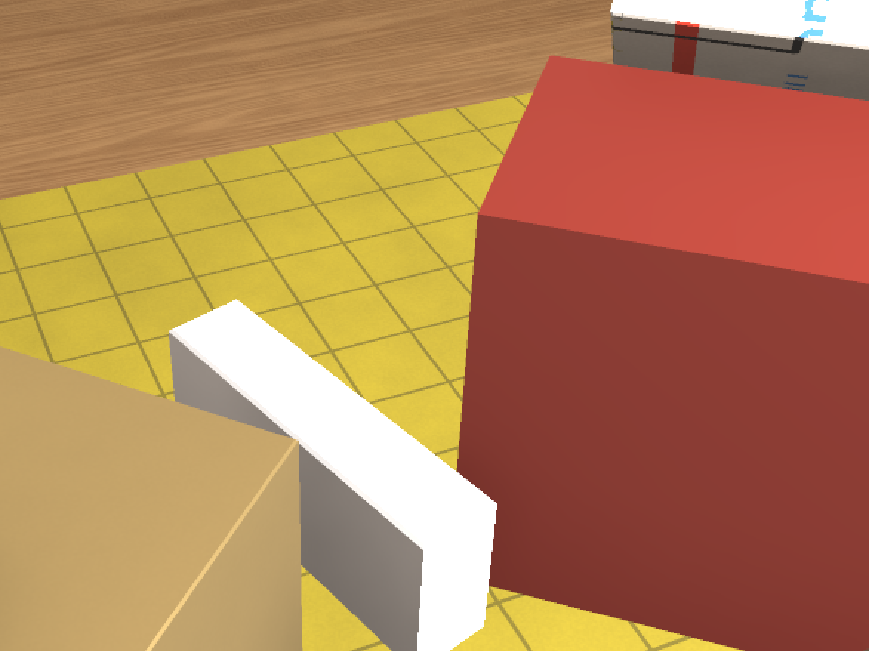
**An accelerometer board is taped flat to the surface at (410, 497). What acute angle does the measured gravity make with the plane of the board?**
90°

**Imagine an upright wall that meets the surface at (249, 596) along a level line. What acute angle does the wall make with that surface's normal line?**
90°

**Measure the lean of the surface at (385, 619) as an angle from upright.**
0°

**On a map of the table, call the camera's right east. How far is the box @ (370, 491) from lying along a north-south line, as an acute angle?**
45°

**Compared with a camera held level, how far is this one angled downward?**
37°

